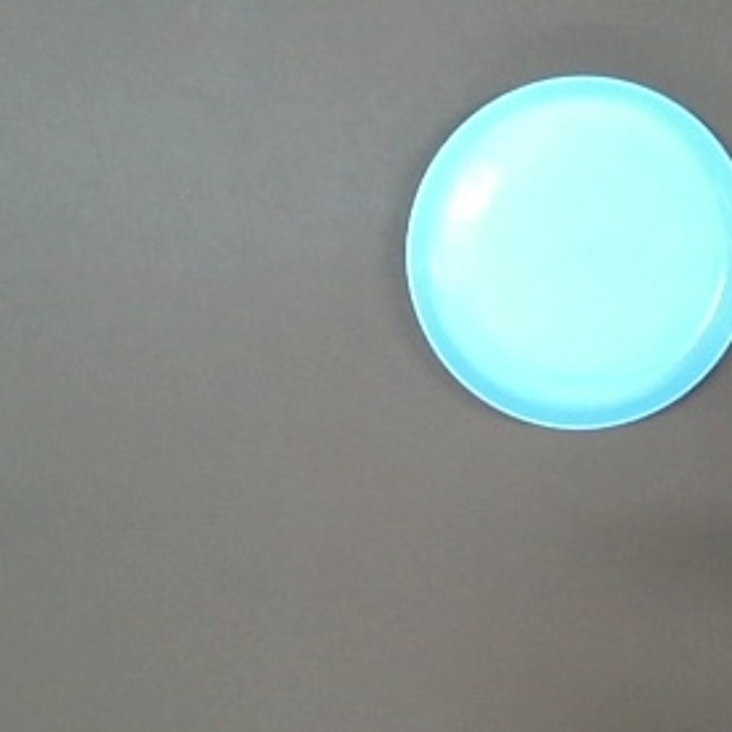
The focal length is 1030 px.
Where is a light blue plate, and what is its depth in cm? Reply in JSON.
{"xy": [579, 240], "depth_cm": 55.2}
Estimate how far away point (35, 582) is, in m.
0.613
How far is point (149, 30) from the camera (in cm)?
55.2
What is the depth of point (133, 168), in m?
0.565
